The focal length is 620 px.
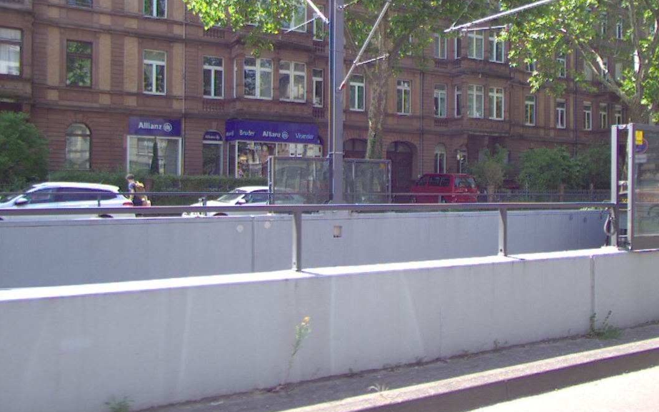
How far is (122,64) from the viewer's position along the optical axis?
30.3m

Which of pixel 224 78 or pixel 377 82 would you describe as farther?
pixel 224 78

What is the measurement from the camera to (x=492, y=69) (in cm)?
4128

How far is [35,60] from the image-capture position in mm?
28115

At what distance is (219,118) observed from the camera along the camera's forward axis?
32.6m

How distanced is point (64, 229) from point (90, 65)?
2116 cm

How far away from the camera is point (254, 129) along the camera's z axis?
106 ft

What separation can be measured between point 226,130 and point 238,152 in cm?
716

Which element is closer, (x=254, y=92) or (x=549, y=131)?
(x=254, y=92)

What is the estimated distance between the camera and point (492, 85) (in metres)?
41.9

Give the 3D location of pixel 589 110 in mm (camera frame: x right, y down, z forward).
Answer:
(20628, -7298, 48404)

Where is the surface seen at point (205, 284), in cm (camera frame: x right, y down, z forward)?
(-243, 146, 1214)

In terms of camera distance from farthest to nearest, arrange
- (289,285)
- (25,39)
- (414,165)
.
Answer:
(414,165), (25,39), (289,285)

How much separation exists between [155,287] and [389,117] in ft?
94.6

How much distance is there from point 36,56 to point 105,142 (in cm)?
485

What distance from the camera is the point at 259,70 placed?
111 feet

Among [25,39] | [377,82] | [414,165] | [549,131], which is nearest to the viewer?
[377,82]

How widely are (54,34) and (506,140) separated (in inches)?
1176

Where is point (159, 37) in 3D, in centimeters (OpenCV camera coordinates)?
(-866, -829, 3115)

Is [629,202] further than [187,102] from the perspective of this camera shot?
No

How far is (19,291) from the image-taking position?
34.4 feet

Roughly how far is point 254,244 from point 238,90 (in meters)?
20.6

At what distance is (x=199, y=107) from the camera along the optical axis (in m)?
32.2
